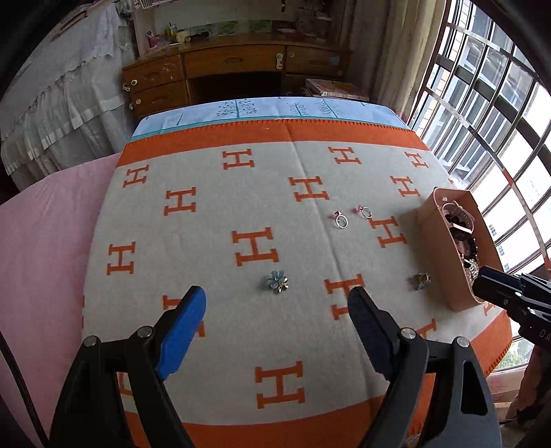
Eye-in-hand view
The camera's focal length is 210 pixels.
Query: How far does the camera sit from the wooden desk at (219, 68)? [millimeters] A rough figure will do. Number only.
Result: 782
